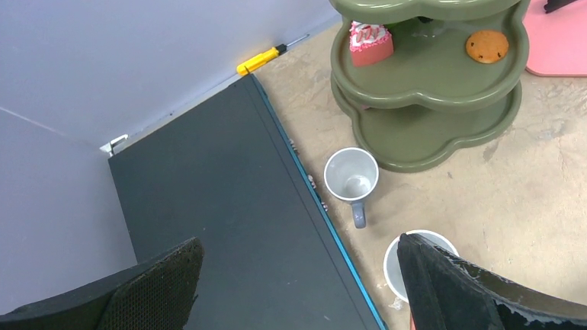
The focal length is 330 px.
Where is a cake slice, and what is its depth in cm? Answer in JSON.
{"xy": [370, 37], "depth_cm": 35.7}
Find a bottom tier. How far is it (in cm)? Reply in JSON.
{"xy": [413, 135], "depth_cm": 49.0}
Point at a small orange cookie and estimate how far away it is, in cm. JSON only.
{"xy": [487, 43], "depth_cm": 35.6}
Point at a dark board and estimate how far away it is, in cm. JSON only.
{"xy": [213, 186], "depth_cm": 49.7}
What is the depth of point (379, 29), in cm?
35.7
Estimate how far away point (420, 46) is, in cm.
37.7
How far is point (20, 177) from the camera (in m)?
0.455
